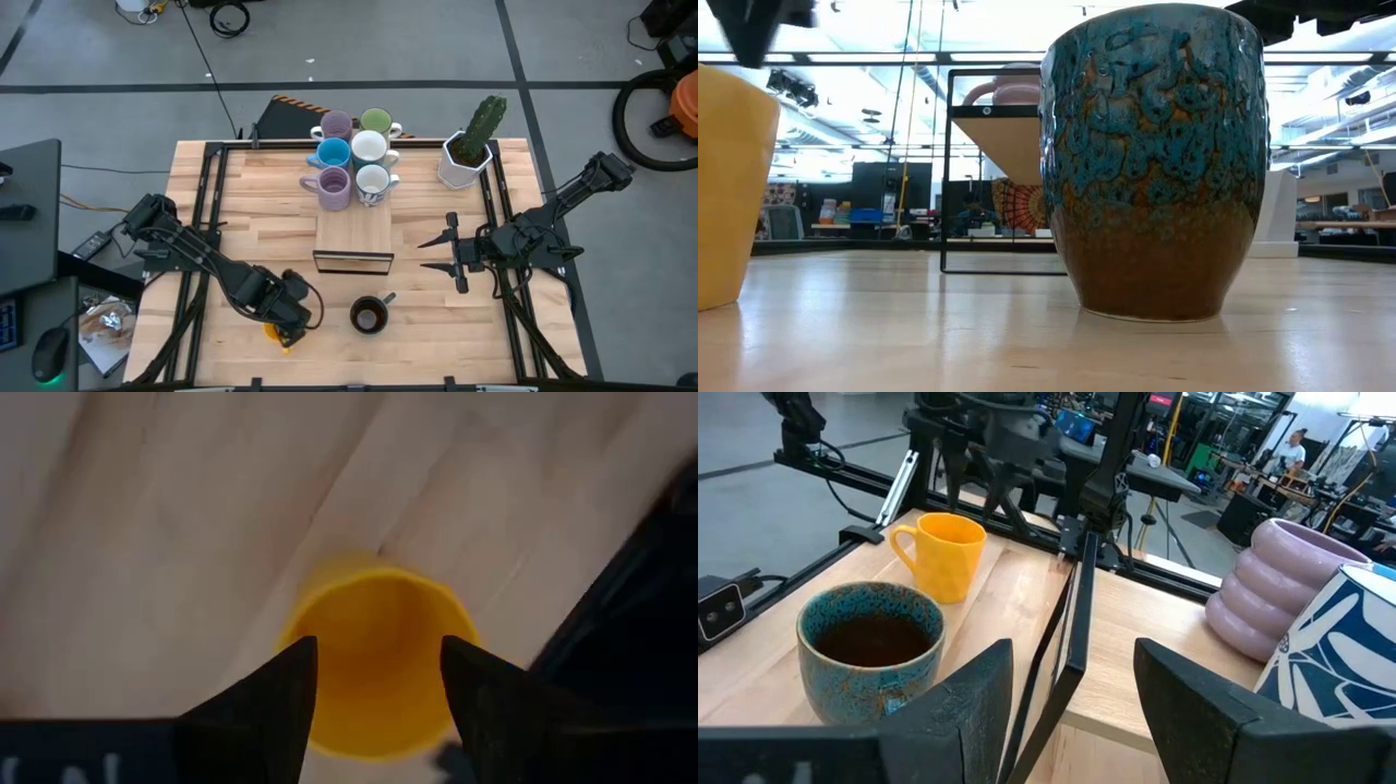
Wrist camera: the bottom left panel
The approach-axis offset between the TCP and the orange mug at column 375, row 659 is 10.8 cm.
